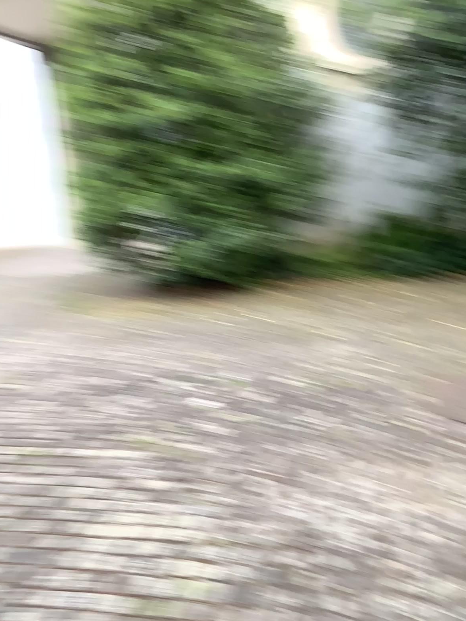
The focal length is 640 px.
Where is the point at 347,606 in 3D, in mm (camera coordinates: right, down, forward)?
(379, 981, 2078)

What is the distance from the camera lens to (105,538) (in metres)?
2.63

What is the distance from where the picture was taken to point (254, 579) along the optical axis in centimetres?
226

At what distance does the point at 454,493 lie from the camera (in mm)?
2729

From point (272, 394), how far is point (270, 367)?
0.56 m

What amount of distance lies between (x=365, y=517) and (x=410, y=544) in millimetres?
249

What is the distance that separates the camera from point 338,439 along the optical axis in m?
3.39

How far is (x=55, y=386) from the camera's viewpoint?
473cm

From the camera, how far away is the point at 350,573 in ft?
7.37

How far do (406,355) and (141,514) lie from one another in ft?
8.74

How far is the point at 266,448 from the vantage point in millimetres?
3355

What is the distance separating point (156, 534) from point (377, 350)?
111 inches

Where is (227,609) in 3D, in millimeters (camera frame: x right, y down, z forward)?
(-17, 1014, 2119)

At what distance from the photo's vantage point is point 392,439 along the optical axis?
3.33m

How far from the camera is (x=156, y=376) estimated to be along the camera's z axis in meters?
4.72

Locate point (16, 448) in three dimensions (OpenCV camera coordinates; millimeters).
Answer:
(-1261, 805, 3648)
